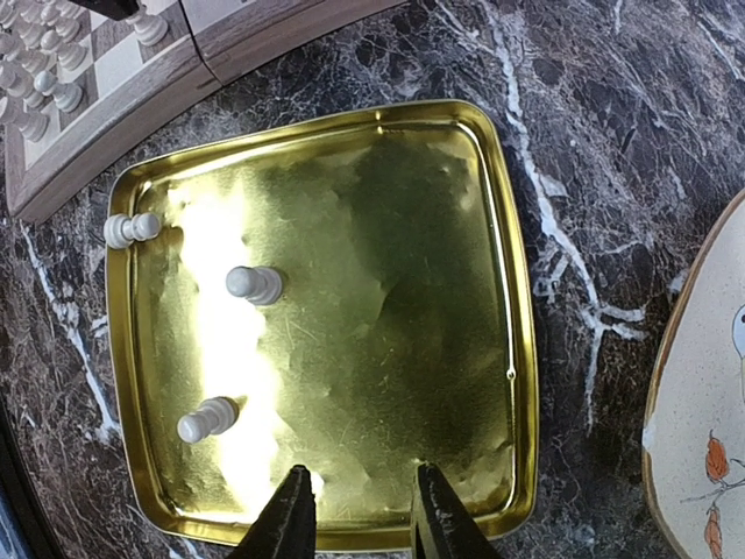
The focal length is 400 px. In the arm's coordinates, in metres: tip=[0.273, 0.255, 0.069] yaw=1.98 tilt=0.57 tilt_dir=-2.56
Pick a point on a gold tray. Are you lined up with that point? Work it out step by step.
Gold tray: at (389, 361)
Going straight down, the gripper lands at: (379, 429)
Offset right in the picture: about 0.004 m
Offset up in the picture: about 0.027 m
Picture right, in the arm's axes = (cos(yaw), sin(yaw)) = (cos(1.98), sin(1.98)) = (-0.398, 0.917)
Picture up, in the arm's axes = (-sin(yaw), cos(yaw)) = (-0.917, -0.398)
Move = offset right * picture right + offset up * picture up = 0.004 * (-0.398, 0.917) + 0.027 * (-0.917, -0.398) = (-0.026, -0.007) m
New position = tip + move = (0.273, 0.255) + (-0.026, -0.007) = (0.247, 0.248) m
Distance to move = sqrt((-0.026)^2 + (-0.007)^2) = 0.027 m
Lined up (within 0.02 m)? 0.027 >= 0.02, so no
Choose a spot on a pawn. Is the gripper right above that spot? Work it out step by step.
Pawn: at (122, 230)
Going straight down, the gripper lands at: (379, 429)
Offset right in the picture: about -0.114 m
Offset up in the picture: about 0.082 m
Picture right, in the arm's axes = (cos(yaw), sin(yaw)) = (cos(1.98), sin(1.98)) = (-0.398, 0.917)
Picture up, in the arm's axes = (-sin(yaw), cos(yaw)) = (-0.917, -0.398)
Move = offset right * picture right + offset up * picture up = -0.114 * (-0.398, 0.917) + 0.082 * (-0.917, -0.398) = (-0.030, -0.137) m
New position = tip + move = (0.273, 0.255) + (-0.030, -0.137) = (0.243, 0.118) m
Distance to move = sqrt((-0.030)^2 + (-0.137)^2) = 0.140 m
Lined up (within 0.02 m)? 0.140 >= 0.02, so no
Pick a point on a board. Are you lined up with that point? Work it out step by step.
Board: at (137, 86)
Going straight down, the gripper lands at: (379, 429)
Offset right in the picture: about -0.110 m
Offset up in the picture: about 0.150 m
Picture right, in the arm's axes = (cos(yaw), sin(yaw)) = (cos(1.98), sin(1.98)) = (-0.398, 0.917)
Picture up, in the arm's axes = (-sin(yaw), cos(yaw)) = (-0.917, -0.398)
Move = offset right * picture right + offset up * picture up = -0.110 * (-0.398, 0.917) + 0.150 * (-0.917, -0.398) = (-0.094, -0.161) m
New position = tip + move = (0.273, 0.255) + (-0.094, -0.161) = (0.179, 0.094) m
Distance to move = sqrt((-0.094)^2 + (-0.161)^2) = 0.186 m
Lined up (within 0.02 m)? 0.186 >= 0.02, so no
